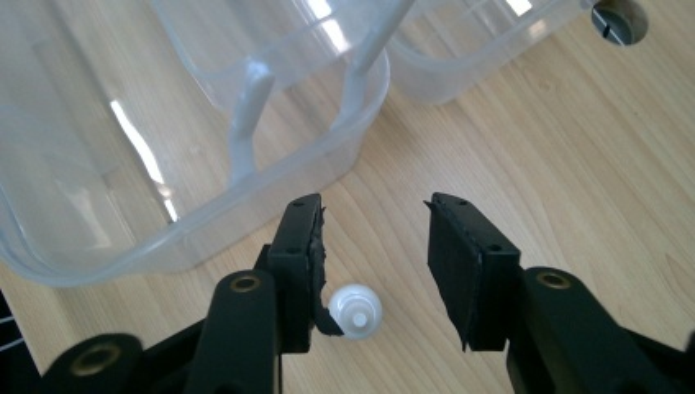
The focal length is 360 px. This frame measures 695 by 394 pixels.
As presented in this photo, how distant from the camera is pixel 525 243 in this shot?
26.0 cm

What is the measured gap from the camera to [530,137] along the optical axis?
0.912ft

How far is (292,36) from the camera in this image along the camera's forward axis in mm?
284

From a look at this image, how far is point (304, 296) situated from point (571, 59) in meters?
0.324

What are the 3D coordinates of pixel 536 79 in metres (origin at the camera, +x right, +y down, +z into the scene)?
(0.155, -0.096, 0.289)

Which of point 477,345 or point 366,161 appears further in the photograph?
point 366,161

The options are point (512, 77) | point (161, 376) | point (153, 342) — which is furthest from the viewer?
point (512, 77)

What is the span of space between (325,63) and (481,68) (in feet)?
0.414

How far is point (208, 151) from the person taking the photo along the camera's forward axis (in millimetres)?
261

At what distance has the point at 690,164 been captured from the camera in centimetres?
28.0

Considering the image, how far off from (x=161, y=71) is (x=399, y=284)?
24.0 centimetres

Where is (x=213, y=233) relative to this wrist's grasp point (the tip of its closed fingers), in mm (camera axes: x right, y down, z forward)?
(-98, 18, 125)

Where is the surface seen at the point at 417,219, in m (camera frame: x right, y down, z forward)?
(0.051, 0.016, 0.260)

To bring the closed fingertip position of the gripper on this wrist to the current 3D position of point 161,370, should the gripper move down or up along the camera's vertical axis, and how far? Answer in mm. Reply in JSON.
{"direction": "down", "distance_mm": 22}

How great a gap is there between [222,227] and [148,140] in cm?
9.2

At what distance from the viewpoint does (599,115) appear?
285 mm

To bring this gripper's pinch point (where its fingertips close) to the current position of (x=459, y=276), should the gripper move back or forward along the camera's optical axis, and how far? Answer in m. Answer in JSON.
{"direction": "back", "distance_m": 0.030}

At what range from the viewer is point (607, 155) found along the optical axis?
0.912ft

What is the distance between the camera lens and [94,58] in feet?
0.895

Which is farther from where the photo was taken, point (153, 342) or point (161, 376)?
point (153, 342)

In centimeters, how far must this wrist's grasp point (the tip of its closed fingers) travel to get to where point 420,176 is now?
16.2

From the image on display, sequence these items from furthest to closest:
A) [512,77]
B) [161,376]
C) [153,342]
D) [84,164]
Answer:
[512,77]
[84,164]
[153,342]
[161,376]

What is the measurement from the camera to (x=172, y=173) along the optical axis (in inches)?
10.09

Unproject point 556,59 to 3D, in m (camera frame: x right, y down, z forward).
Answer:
(0.174, -0.114, 0.294)

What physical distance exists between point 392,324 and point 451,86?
7.35 inches

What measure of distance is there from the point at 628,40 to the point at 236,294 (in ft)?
1.276

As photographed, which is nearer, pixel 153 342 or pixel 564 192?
pixel 153 342
